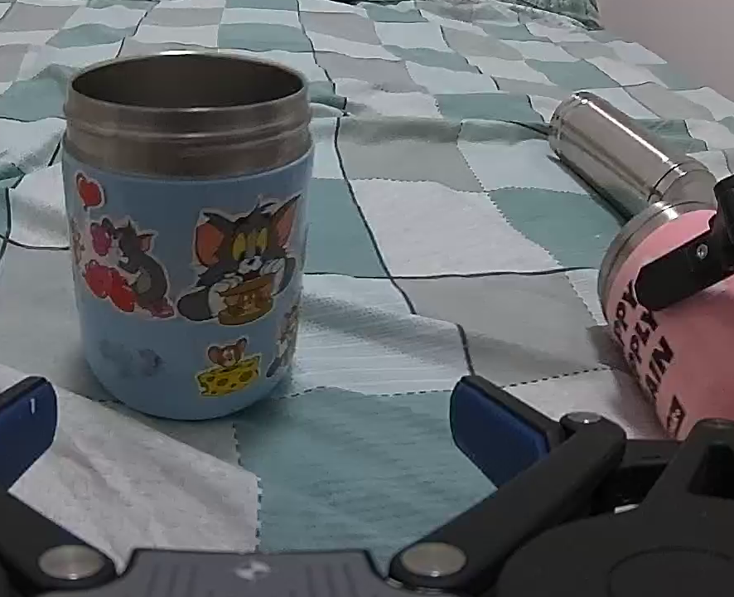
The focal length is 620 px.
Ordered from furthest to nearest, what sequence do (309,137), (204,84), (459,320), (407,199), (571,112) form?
(571,112), (407,199), (459,320), (204,84), (309,137)

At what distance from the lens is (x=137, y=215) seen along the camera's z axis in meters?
0.162

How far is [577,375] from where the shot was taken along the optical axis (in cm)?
26.4

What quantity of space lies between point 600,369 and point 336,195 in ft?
0.617

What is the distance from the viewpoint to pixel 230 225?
6.68 inches

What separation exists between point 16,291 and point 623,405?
0.269 m

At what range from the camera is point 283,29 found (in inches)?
26.59

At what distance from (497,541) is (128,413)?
0.544 ft

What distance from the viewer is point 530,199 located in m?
0.417

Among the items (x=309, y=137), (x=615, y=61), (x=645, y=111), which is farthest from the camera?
(x=615, y=61)

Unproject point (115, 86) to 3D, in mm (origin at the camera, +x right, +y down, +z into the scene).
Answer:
(-85, -72, 189)

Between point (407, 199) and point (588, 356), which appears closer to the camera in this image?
point (588, 356)

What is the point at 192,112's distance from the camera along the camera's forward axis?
0.507 feet

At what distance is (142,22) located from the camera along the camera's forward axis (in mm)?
662

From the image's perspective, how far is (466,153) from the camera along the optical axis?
1.519ft

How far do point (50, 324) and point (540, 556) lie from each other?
0.223 meters

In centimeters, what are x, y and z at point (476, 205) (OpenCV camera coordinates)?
(7.2, -5.9, 39.6)

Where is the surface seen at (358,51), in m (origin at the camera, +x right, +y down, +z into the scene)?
(-0.004, -0.278, 0.665)

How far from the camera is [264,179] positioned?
0.171m

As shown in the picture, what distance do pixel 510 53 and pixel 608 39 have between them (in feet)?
1.014

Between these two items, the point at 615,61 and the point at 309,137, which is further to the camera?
the point at 615,61

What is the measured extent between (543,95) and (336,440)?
542mm

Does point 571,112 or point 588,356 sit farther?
point 571,112
